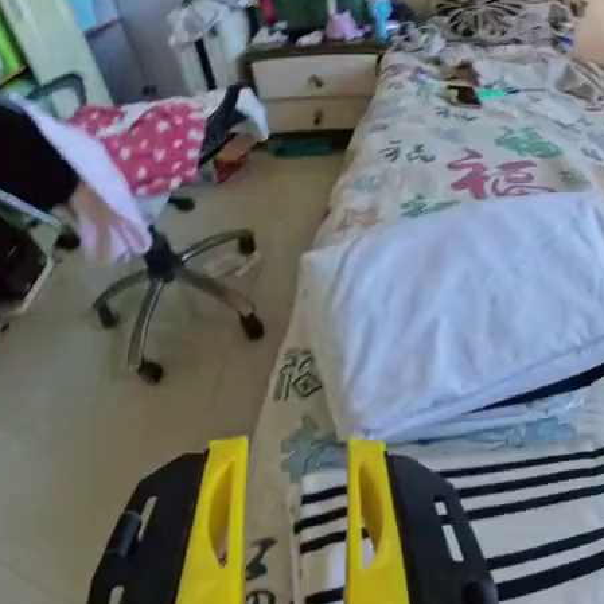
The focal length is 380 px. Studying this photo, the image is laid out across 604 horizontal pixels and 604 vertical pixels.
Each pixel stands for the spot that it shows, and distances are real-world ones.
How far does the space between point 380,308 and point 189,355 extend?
85.7cm

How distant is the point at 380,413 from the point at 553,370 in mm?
164

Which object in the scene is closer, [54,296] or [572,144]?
[572,144]

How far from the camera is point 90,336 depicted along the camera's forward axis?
117.6 centimetres

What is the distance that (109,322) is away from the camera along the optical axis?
1134mm

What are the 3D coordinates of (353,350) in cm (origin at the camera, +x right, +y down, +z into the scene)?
(4.4, 4.0, 32.0)

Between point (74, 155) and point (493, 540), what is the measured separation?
754mm

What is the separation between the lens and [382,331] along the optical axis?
1.060ft

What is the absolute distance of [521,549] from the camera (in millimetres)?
208

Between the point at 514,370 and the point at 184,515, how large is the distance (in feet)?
0.96

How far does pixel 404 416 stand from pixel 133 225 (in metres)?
0.58

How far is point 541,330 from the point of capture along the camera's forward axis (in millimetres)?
303

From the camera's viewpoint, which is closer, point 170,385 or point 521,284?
point 521,284

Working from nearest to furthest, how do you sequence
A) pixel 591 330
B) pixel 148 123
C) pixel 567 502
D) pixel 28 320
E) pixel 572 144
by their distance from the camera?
1. pixel 567 502
2. pixel 591 330
3. pixel 148 123
4. pixel 572 144
5. pixel 28 320

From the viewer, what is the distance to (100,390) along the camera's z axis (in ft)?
3.39

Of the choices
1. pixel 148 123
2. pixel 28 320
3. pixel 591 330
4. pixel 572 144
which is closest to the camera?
pixel 591 330

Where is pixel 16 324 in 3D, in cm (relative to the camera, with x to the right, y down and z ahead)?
(-114.8, 0.5, 130.4)

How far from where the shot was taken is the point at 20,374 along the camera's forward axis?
1.13m

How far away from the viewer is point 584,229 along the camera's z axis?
1.207 feet

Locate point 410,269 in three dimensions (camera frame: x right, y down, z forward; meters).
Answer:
(0.101, -0.033, 0.355)

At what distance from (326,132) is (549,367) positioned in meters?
1.61

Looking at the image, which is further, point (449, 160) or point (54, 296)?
point (54, 296)

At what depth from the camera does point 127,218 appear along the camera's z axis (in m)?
0.64
